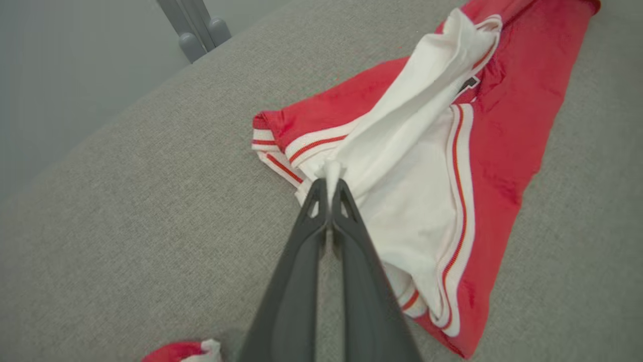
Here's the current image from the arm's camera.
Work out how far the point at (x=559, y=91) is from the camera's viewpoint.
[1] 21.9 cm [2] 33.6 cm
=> 1
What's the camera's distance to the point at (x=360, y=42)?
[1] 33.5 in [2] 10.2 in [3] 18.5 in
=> 2
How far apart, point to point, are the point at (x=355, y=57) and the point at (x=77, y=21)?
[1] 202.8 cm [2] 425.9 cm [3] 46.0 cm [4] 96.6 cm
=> 3
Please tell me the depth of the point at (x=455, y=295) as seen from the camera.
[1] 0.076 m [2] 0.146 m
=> 2
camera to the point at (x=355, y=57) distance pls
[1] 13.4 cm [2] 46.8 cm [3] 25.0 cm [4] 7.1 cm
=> 3
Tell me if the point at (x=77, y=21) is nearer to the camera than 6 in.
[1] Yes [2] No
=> 2
